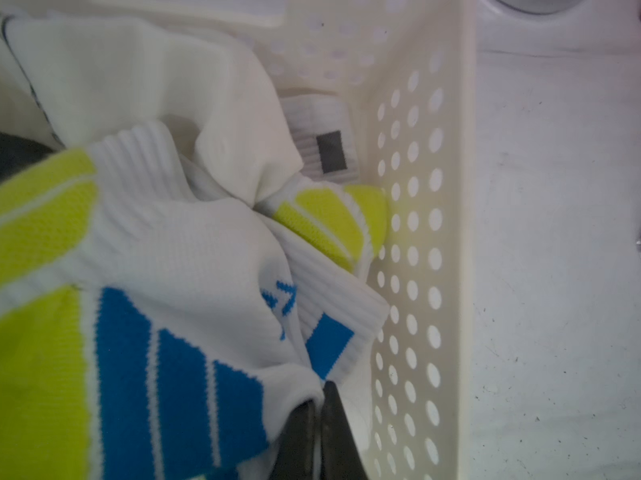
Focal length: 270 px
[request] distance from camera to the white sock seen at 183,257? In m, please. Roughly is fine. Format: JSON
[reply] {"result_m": 0.08}
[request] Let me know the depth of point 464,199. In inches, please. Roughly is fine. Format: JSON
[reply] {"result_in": 4}
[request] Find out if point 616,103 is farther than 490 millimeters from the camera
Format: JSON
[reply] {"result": false}
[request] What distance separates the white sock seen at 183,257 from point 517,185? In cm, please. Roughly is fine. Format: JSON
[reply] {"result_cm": 22}
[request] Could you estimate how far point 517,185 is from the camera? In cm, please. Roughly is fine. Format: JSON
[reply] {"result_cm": 20}
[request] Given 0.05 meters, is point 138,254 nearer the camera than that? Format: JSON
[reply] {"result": false}
